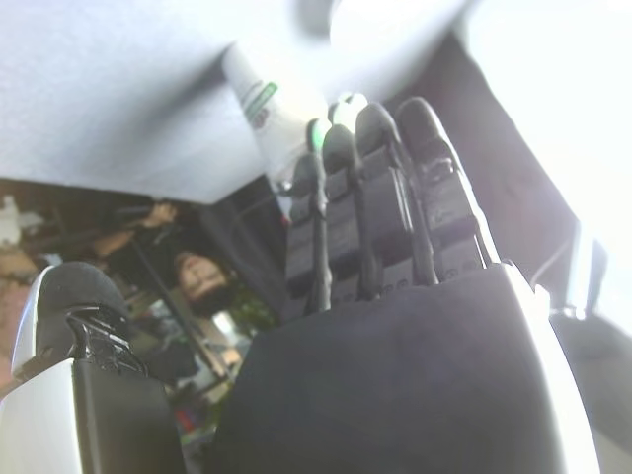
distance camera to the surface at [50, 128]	26 centimeters
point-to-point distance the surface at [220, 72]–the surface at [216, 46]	4 centimeters
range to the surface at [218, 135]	46 centimeters
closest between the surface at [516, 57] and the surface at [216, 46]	The surface at [216, 46]
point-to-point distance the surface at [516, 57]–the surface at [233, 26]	49 centimeters
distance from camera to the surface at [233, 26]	27 centimeters
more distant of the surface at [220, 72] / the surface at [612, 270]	The surface at [612, 270]
